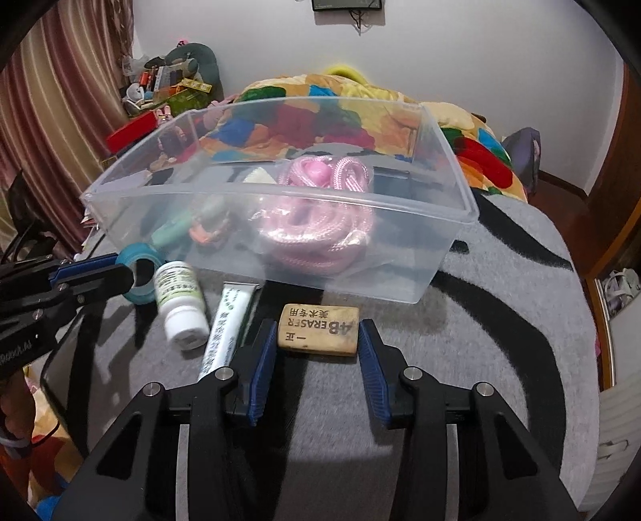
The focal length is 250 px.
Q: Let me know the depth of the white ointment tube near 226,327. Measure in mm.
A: The distance from the camera to the white ointment tube near 226,327 comes out to 125 millimeters.
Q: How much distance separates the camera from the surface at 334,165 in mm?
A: The surface at 334,165 lies at roughly 186 millimeters from the camera.
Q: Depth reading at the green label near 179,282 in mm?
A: Looking through the camera, the green label near 179,282 is about 129 millimeters away.
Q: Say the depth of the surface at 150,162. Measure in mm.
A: Looking through the camera, the surface at 150,162 is about 186 millimeters away.
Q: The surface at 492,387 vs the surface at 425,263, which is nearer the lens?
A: The surface at 492,387 and the surface at 425,263 differ in depth, and the closer of them is the surface at 492,387.
